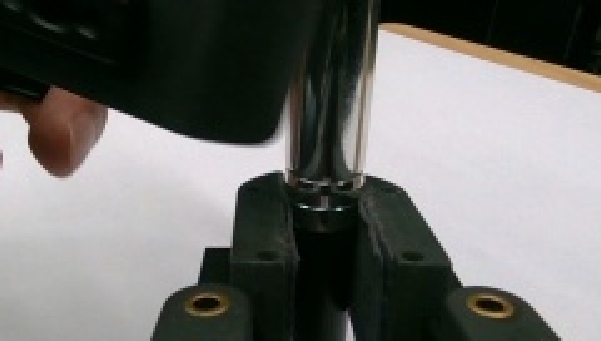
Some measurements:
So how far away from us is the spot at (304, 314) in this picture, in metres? The camera is 0.093 metres from the spot at (304, 314).
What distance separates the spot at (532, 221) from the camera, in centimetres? About 27.7 centimetres from the camera.
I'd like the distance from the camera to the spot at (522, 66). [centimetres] 54.5 centimetres, roughly.
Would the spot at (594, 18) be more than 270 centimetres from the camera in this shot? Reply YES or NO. NO.
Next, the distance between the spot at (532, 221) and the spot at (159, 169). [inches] Approximately 8.1 inches.
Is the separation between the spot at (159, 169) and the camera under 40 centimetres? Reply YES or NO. YES.
